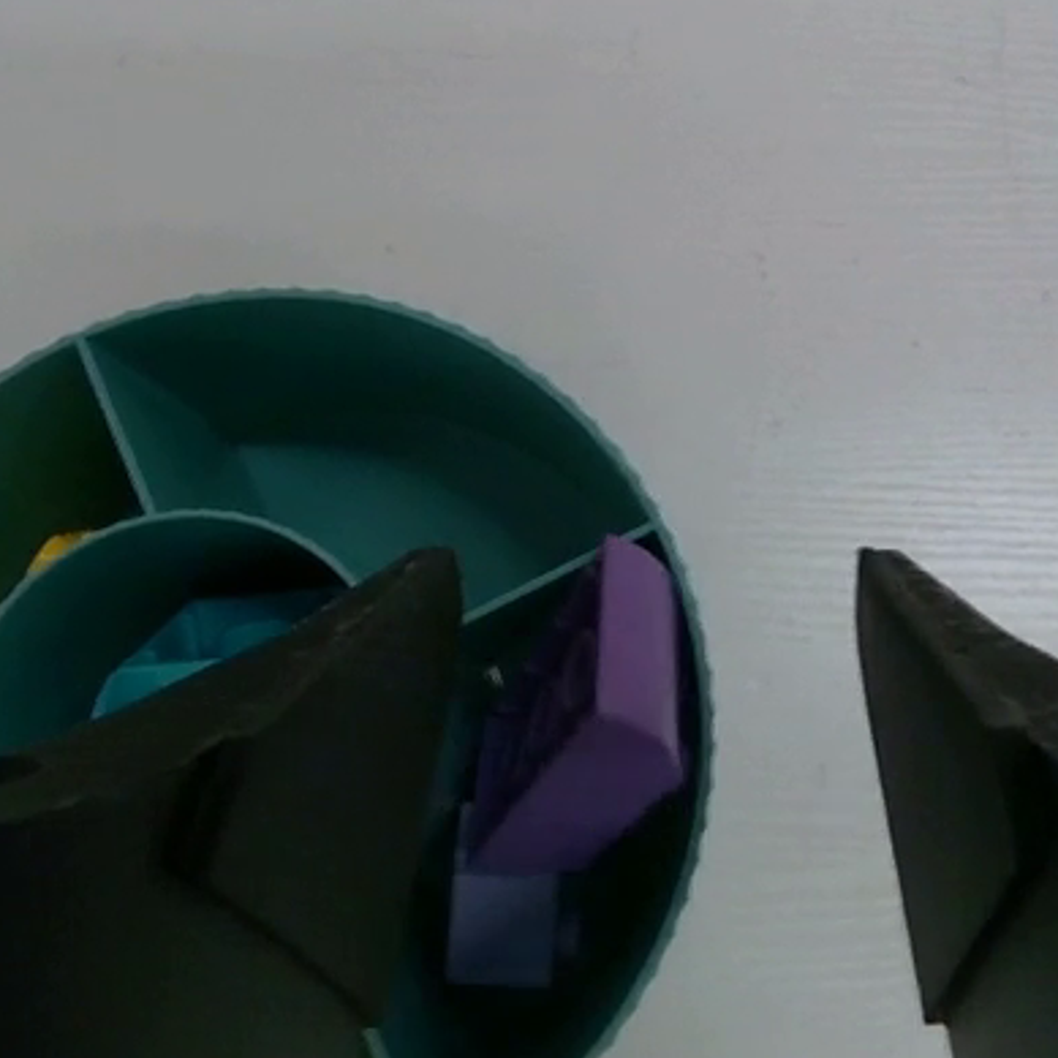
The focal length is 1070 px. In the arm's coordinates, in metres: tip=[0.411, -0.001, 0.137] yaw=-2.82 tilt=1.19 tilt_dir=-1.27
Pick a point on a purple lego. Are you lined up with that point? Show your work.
Purple lego: at (583, 741)
Going straight down, the gripper lands at: (647, 591)
Gap right in the picture ≈ -0.009 m
Gap up in the picture ≈ -0.022 m
Picture right, in the arm's axes = (cos(yaw), sin(yaw)) = (cos(-2.82), sin(-2.82)) = (-0.949, -0.316)
Picture up, in the arm's axes = (-sin(yaw), cos(yaw)) = (0.316, -0.949)
Move = gap right × picture right + gap up × picture up = -0.009 × (-0.949, -0.316) + (-0.022) × (0.316, -0.949) = (0.002, 0.024) m
Target = tip + move = (0.411, -0.001) + (0.002, 0.024) = (0.413, 0.023) m
Length of the move = √(0.002² + 0.024²) = 0.024 m
Lined up (within 0.02 m)? 0.024 ≥ 0.02, so no
